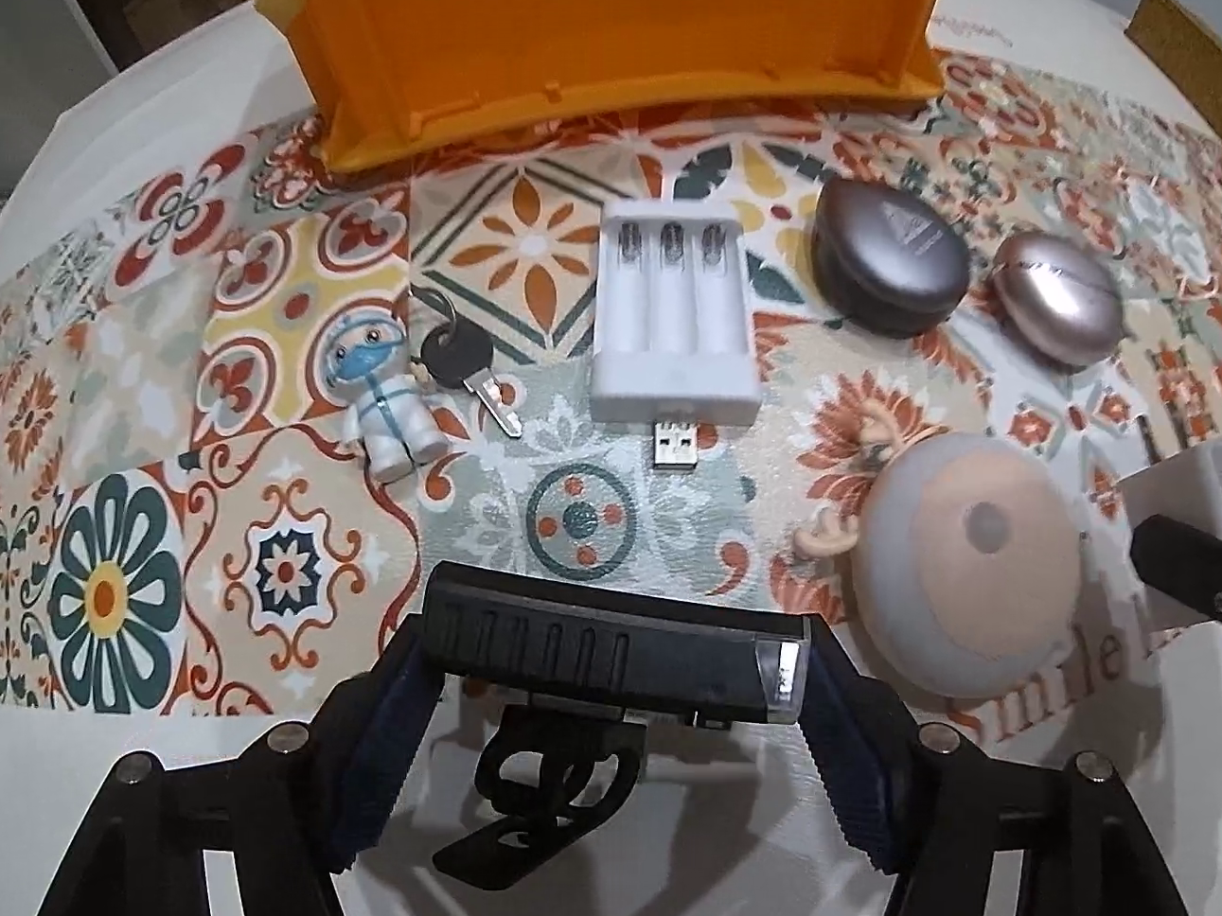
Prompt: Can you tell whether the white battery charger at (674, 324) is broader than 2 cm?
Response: Yes

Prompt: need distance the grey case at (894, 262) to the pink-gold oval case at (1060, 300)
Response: Approx. 7.0 cm

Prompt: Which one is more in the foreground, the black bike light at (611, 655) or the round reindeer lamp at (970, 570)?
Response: The black bike light

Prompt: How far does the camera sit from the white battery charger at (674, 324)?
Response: Approx. 17.2 cm

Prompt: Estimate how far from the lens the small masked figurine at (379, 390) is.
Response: Approx. 15.3 cm

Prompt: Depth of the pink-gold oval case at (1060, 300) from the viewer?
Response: Approx. 15.2 cm

